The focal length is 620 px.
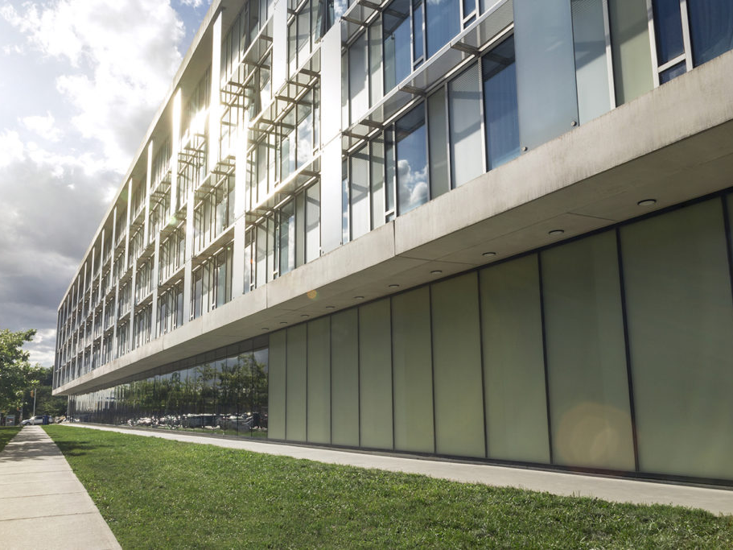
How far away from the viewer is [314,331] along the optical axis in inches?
897

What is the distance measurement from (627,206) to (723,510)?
5153 millimetres

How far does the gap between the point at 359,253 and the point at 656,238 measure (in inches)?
266

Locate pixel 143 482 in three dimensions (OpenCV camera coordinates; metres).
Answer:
(-4.77, 4.45, 13.39)

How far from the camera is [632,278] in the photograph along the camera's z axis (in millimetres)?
11263

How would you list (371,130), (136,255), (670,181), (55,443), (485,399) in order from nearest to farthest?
1. (670,181)
2. (485,399)
3. (371,130)
4. (55,443)
5. (136,255)

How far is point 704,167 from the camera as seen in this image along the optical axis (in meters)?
8.96

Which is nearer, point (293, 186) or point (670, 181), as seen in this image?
point (670, 181)

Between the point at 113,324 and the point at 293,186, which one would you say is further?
the point at 113,324

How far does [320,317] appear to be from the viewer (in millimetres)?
22418

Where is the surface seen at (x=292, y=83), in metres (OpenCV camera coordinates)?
(-2.51, -6.48, 21.13)

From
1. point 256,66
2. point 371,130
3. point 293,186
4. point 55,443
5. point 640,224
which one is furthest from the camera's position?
point 55,443

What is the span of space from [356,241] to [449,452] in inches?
224

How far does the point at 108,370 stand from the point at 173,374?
9352 mm

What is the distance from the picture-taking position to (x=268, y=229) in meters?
23.8

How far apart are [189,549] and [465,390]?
887cm

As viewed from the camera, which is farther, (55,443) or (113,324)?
(113,324)

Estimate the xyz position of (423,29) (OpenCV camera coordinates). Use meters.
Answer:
(1.37, -5.88, 14.94)

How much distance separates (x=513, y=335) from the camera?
13.7 meters

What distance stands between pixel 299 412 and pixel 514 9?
54.0 ft

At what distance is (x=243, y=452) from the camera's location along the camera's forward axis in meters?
18.9

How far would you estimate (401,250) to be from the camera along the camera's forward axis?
44.2 ft

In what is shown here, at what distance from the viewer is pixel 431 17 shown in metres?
14.8
